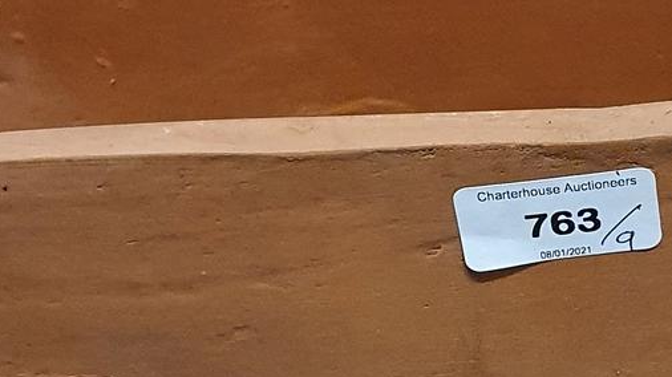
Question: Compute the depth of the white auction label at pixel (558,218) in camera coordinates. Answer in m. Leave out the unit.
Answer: 0.631

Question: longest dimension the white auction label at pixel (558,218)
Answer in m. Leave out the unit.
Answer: 0.045

